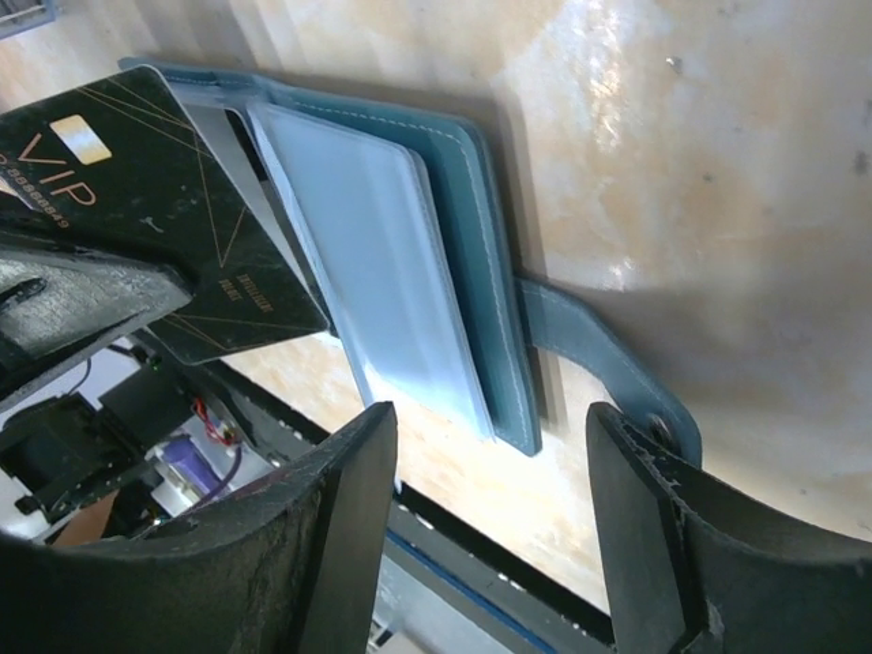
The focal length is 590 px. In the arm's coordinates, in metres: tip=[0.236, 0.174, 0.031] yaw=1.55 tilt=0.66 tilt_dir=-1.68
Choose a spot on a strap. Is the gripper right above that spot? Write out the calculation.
Strap: at (564, 330)
Where the gripper would land: (521, 381)
Gap right in the image ≈ 0.009 m
Gap up in the image ≈ 0.020 m
Image right, in the arm's axes = (cos(yaw), sin(yaw)) = (cos(1.55), sin(1.55)) = (0.021, 1.000)
Image up, in the arm's axes = (-sin(yaw), cos(yaw)) = (-1.000, 0.021)
Move = gap right * image right + gap up * image up = 0.009 * (0.021, 1.000) + 0.020 * (-1.000, 0.021) = (-0.020, 0.009) m
New position = tip + move = (0.236, 0.174) + (-0.020, 0.009) = (0.216, 0.183) m
Distance to move = sqrt((-0.020)^2 + 0.009^2) = 0.022 m
Lined up (within 0.02 m)? 0.022 >= 0.02, so no
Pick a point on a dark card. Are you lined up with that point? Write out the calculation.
Dark card: at (100, 153)
Where the gripper would land: (521, 381)
Gap right in the image ≈ -0.101 m
Gap up in the image ≈ 0.047 m
Image right, in the arm's axes = (cos(yaw), sin(yaw)) = (cos(1.55), sin(1.55)) = (0.021, 1.000)
Image up, in the arm's axes = (-sin(yaw), cos(yaw)) = (-1.000, 0.021)
Move = gap right * image right + gap up * image up = -0.101 * (0.021, 1.000) + 0.047 * (-1.000, 0.021) = (-0.049, -0.100) m
New position = tip + move = (0.236, 0.174) + (-0.049, -0.100) = (0.187, 0.074) m
Distance to move = sqrt((-0.049)^2 + (-0.100)^2) = 0.111 m
Lined up (within 0.02 m)? 0.111 >= 0.02, so no
